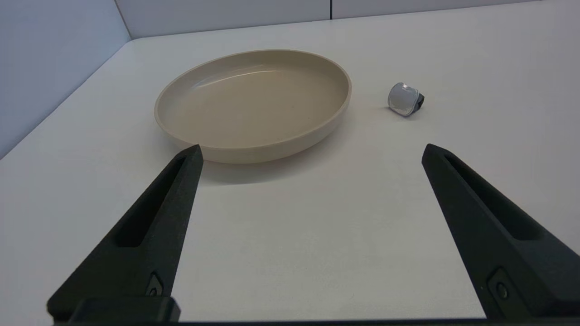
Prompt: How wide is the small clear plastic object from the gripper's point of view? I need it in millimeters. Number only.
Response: 36

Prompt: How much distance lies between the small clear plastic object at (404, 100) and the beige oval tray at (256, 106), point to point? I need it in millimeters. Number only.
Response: 165

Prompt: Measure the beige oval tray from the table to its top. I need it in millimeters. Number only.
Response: 34

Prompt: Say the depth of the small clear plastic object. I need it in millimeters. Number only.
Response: 306

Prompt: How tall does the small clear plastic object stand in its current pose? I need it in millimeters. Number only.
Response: 27

